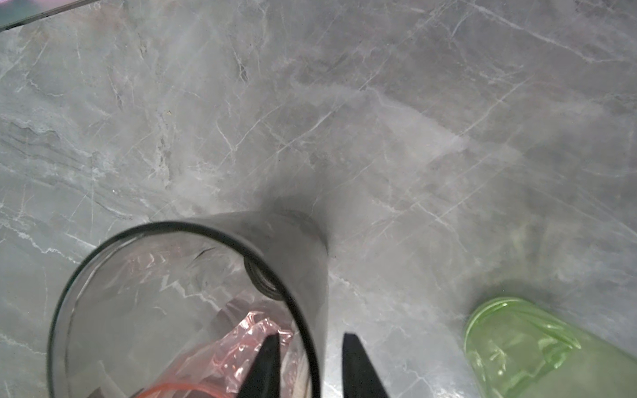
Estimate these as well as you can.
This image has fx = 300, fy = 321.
- Estimate the camera's range to the spot at (139,44). I need it in m. Answer in JSON.
- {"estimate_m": 0.228}
- What's the depth of the spot at (75,221) in this frame (m)? Answer in JSON.
- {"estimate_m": 0.242}
- Quick one: depth of the spot at (45,173) (m)? Answer in JSON.
- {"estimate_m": 0.242}
- how about the spot at (587,100), is it farther than 0.29 m from the camera
Answer in JSON.
- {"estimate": false}
